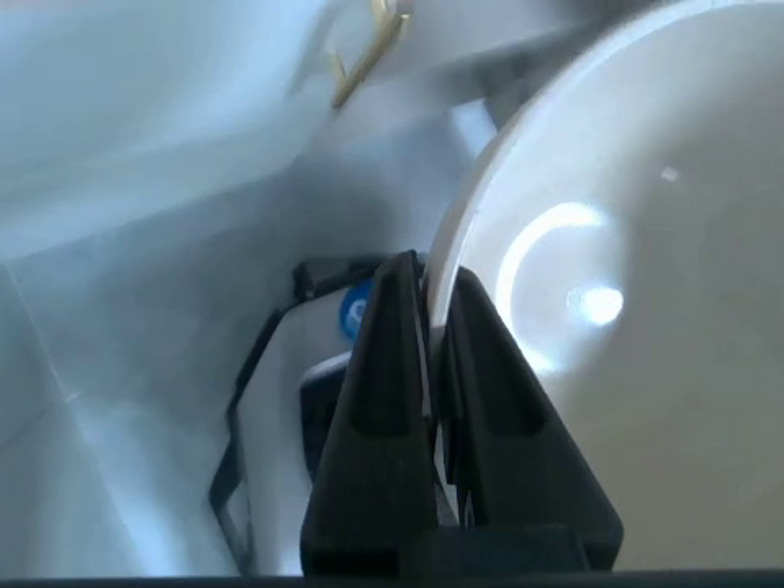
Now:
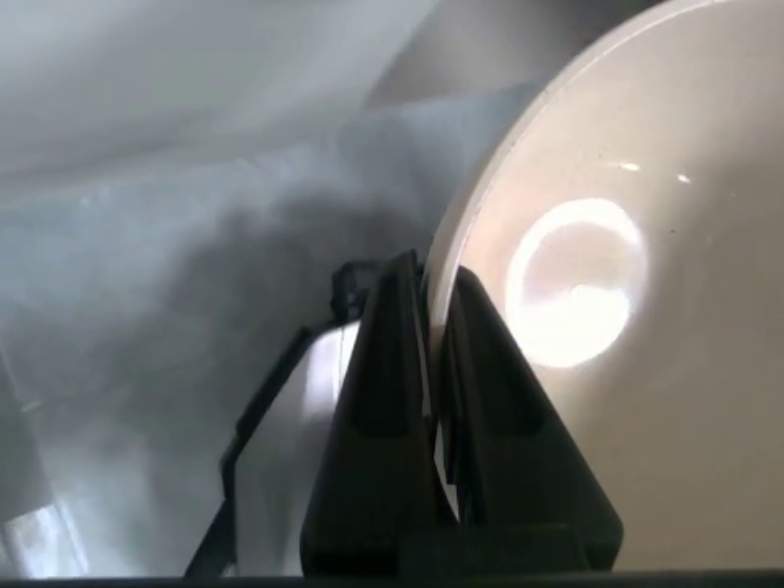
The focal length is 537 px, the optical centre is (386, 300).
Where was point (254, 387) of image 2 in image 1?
[241, 367]
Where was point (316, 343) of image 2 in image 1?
[284, 319]
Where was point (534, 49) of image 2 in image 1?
[428, 96]
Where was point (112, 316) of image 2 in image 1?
[127, 321]
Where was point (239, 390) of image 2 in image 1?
[230, 370]
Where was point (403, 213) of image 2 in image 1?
[344, 223]
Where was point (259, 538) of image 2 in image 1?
[259, 461]
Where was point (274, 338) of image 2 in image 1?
[253, 327]
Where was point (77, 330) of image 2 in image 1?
[101, 333]
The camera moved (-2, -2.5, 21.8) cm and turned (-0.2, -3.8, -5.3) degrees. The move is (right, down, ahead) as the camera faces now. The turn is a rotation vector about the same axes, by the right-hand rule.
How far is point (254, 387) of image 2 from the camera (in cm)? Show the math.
In image 1: (241, 367)
Lens distortion: small
Without the rotation = (241, 367) rotated by (0.2, 3.8, 5.3) degrees = (273, 352)
Disparity in y = 352 − 387 = -35 px
Pixels from centre = 352 − 300 = 52 px
Depth = (focal length × move down − pixels from centre × move ahead) ÷ disparity = (537 × (-2.5) − 52 × 21.8) ÷ (-35) = (-1342.5 − 1133.6) ÷ (-35) = -2476.1 ÷ (-35) = 70.7 cm
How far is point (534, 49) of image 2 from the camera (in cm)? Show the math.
In image 1: (428, 96)
Lens distortion: small
Without the rotation = (428, 96) rotated by (0.2, 3.8, 5.3) degrees = (483, 99)
Disparity in x = 483 − 534 = -51 px
Pixels from centre = 483 − 386 = 97 px
Depth = (focal length × move right − pixels from centre × move ahead) ÷ disparity = (537 × (-2) − 97 × 21.8) ÷ (-51) = (-1074 − 2114.6) ÷ (-51) = -3188.6 ÷ (-51) = 62.5 cm
